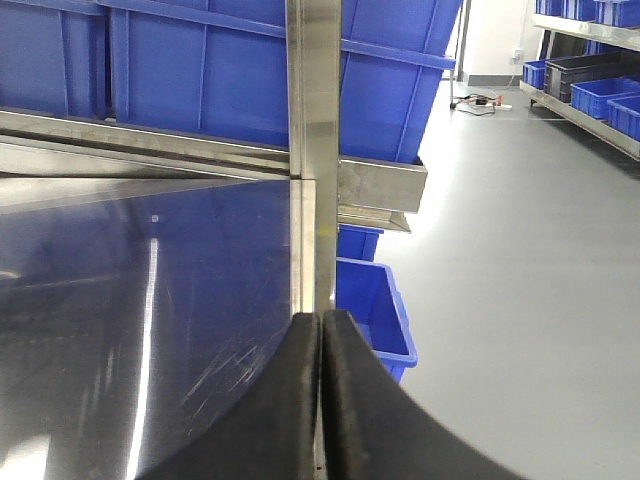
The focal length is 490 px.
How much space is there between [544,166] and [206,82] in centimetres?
286.5

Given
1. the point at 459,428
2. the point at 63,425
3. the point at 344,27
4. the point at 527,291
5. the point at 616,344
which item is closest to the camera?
the point at 63,425

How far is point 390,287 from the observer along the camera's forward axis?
1175 mm

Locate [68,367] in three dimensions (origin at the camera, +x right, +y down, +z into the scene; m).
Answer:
(-0.159, 0.091, 0.320)

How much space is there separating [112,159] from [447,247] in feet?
5.607

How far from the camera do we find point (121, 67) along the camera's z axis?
68.3cm

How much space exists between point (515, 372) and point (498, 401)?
5.54 inches

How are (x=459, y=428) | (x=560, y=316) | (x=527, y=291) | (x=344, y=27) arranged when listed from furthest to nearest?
(x=527, y=291) → (x=560, y=316) → (x=459, y=428) → (x=344, y=27)

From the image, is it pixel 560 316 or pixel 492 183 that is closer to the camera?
pixel 560 316

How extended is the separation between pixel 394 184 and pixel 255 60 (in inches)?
10.14

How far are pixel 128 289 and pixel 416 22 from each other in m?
0.501

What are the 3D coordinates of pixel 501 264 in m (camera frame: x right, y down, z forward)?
(0.747, 0.159, 2.012)

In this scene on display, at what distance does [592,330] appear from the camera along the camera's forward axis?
1.631 meters

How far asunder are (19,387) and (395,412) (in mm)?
305

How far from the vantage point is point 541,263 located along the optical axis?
6.640 ft

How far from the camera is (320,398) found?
10.5cm

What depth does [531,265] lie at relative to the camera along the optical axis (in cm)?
200.7

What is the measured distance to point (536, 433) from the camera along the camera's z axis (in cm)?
125.4

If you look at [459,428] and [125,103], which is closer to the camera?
[125,103]

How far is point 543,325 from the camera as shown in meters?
1.650

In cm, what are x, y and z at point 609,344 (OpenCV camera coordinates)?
(92.2, 37.7, 157.0)

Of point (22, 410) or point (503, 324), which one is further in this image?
point (503, 324)

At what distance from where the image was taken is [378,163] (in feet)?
2.310
